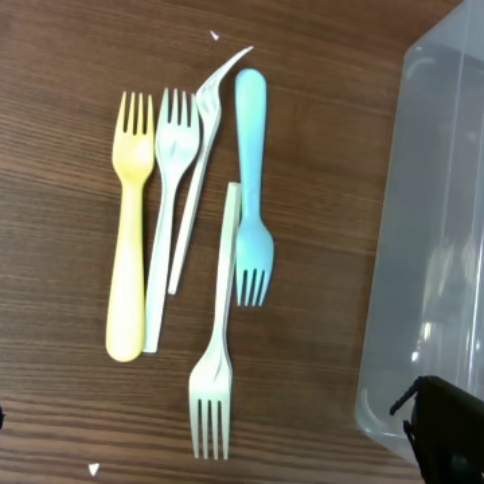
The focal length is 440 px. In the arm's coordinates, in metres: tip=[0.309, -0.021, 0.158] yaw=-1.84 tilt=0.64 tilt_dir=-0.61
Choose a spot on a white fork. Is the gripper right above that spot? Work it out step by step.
White fork: at (211, 377)
Where the gripper would land: (136, 337)
Error right in the picture ≈ 0.046 m
Error up in the picture ≈ -0.024 m
Picture right, in the arm's axes = (cos(yaw), sin(yaw)) = (cos(-1.84), sin(-1.84)) = (-0.266, -0.964)
Picture up, in the arm's axes = (-sin(yaw), cos(yaw)) = (0.964, -0.266)
Move = error right × picture right + error up × picture up = 0.046 × (-0.266, -0.964) + (-0.024) × (0.964, -0.266) = (-0.035, -0.038) m
Target = tip + move = (0.309, -0.021) + (-0.035, -0.038) = (0.274, -0.059) m
Distance to move = √((-0.035)² + (-0.038)²) = 0.052 m
Lined up (within 0.02 m)? 0.052 ≥ 0.02, so no
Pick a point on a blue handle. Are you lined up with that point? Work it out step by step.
Blue handle: at (250, 93)
Where the gripper would land: (136, 337)
Error right in the picture ≈ 0.070 m
Error up in the picture ≈ 0.160 m
Picture right, in the arm's axes = (cos(yaw), sin(yaw)) = (cos(-1.84), sin(-1.84)) = (-0.266, -0.964)
Picture up, in the arm's axes = (-sin(yaw), cos(yaw)) = (0.964, -0.266)
Move = error right × picture right + error up × picture up = 0.070 × (-0.266, -0.964) + 0.160 × (0.964, -0.266) = (0.136, -0.110) m
Target = tip + move = (0.309, -0.021) + (0.136, -0.110) = (0.445, -0.131) m
Distance to move = √(0.136² + (-0.110)²) = 0.175 m
Lined up (within 0.02 m)? 0.175 ≥ 0.02, so no
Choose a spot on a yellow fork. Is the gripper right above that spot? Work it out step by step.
Yellow fork: at (133, 135)
Where the gripper would land: (136, 337)
Error right in the picture ≈ -0.006 m
Error up in the picture ≈ 0.125 m
Picture right, in the arm's axes = (cos(yaw), sin(yaw)) = (cos(-1.84), sin(-1.84)) = (-0.266, -0.964)
Picture up, in the arm's axes = (-sin(yaw), cos(yaw)) = (0.964, -0.266)
Move = error right × picture right + error up × picture up = -0.006 × (-0.266, -0.964) + 0.125 × (0.964, -0.266) = (0.122, -0.027) m
Target = tip + move = (0.309, -0.021) + (0.122, -0.027) = (0.431, -0.048) m
Distance to move = √(0.122² + (-0.027)²) = 0.125 m
Lined up (within 0.02 m)? 0.125 ≥ 0.02, so no
